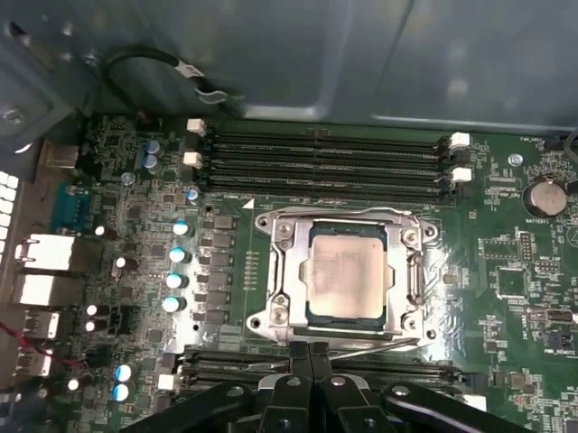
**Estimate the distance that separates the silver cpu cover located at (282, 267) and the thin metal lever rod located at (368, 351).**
~6.3 centimeters

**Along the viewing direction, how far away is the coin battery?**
~20.0 centimeters

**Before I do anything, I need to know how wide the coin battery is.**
~2.5 centimeters

